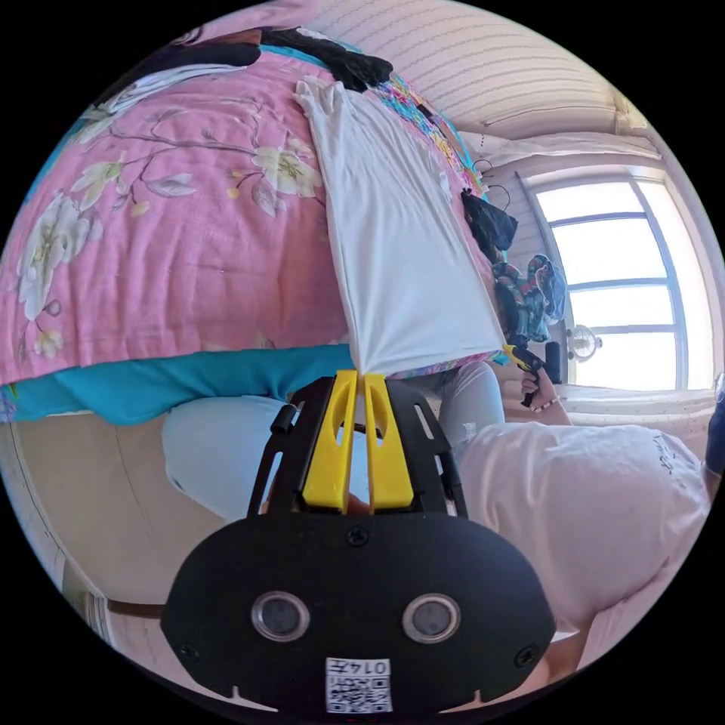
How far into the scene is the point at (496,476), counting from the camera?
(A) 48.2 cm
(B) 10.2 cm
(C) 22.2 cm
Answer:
(C) 22.2 cm
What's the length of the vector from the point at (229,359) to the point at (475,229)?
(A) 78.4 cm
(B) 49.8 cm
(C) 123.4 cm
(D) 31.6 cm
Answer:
(A) 78.4 cm
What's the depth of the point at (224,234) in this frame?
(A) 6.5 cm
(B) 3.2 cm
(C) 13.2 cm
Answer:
(C) 13.2 cm
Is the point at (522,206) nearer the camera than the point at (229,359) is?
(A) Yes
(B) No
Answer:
(B) No
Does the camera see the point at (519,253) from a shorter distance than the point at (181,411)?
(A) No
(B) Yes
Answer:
(A) No
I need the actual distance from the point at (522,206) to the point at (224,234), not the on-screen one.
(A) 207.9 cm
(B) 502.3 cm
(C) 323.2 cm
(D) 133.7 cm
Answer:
(A) 207.9 cm
